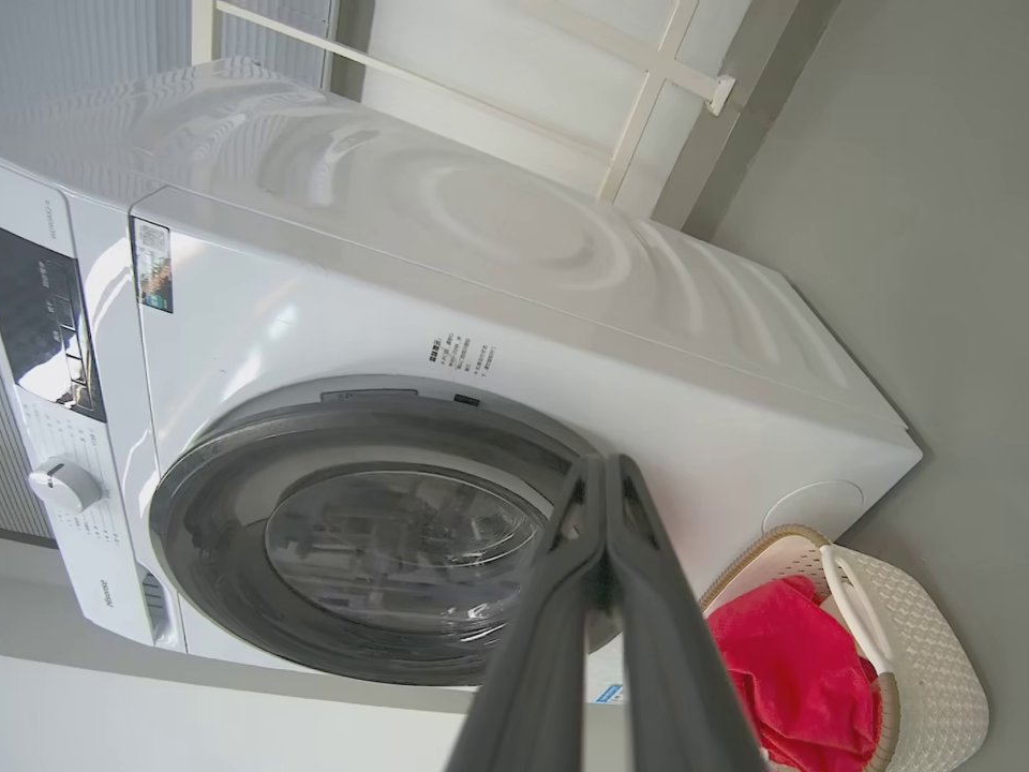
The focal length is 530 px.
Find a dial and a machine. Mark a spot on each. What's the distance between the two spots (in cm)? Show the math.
Dial: at (63, 485), depth ≈ 47.8 cm
Machine: at (545, 278), depth ≈ 50.2 cm
Difference in the image plane ≈ 49.1 cm
Depth difference = 50.2 − 47.8 = 2.4 cm
Total distance = √(difference in the image plane² + depth difference²) = √(49.1² + 2.4²) = 49.2 cm
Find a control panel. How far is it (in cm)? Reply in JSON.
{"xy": [36, 311], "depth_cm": 39.2}
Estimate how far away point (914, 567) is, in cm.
54.3
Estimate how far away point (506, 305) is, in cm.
43.3
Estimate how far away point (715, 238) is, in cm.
119.9
